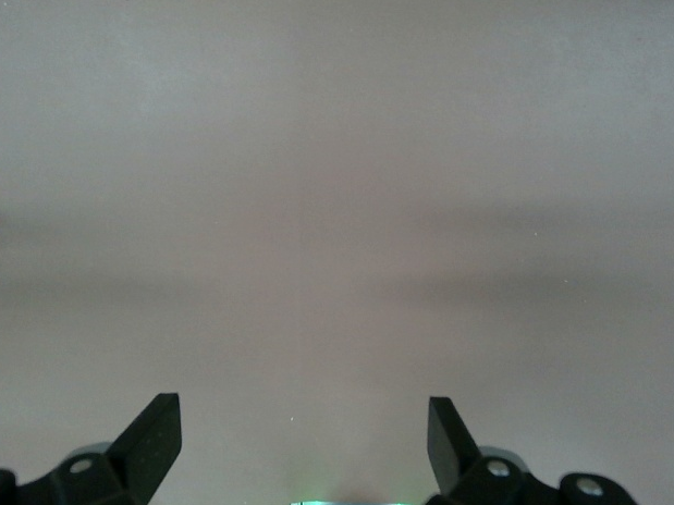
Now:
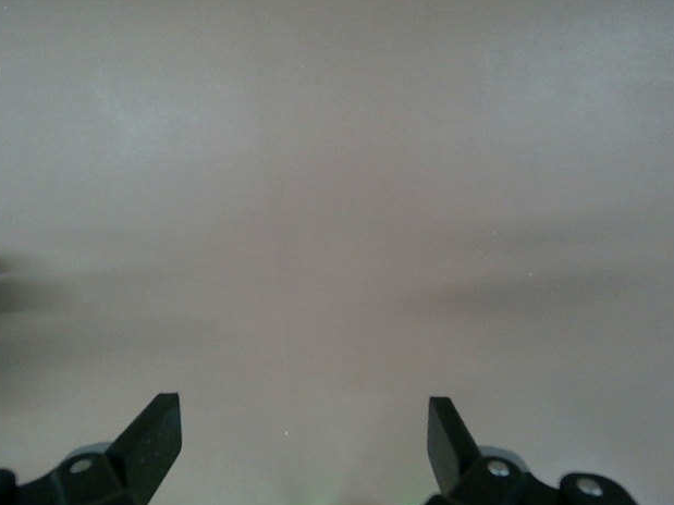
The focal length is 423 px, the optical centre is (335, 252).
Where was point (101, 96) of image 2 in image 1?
[123, 41]
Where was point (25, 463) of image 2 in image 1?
[16, 426]
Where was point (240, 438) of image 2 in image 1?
[243, 420]
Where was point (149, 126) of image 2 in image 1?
[175, 82]
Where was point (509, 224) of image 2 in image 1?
[551, 226]
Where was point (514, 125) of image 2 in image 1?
[573, 121]
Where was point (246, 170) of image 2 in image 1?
[278, 141]
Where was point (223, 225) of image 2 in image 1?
[247, 199]
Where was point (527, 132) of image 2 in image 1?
[586, 129]
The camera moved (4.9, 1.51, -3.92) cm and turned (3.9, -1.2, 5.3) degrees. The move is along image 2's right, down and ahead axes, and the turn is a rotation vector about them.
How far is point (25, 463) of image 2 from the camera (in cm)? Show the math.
In image 1: (16, 426)
Lens distortion: small
With the camera's turn undone = (16, 426) rotated by (-3.9, 1.2, -5.3) degrees = (38, 487)
Shift in y = 487 - 463 = 24 px
Pixels from centre = 487 - 252 = 235 px
Depth = (focal length * move down - pixels from centre * move ahead) / shift = (423 * 1.51 - 235 * (-3.92)) / 24 = (638.73 - (-921.2)) / 24 = 1559.93 / 24 = 65.0 cm
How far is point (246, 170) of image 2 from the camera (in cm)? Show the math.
In image 1: (278, 141)
Lens distortion: small
With the camera's turn undone = (278, 141) rotated by (-3.9, 1.2, -5.3) degrees = (279, 177)
Shift in x = 279 - 246 = 33 px
Pixels from centre = 279 - 335 = -56 px
Depth = (focal length * move right - pixels from centre * move ahead) / shift = (423 * 4.9 - (-56) * (-3.92)) / 33 = (2072.7 - 219.52) / 33 = 1853.18 / 33 = 56.2 cm
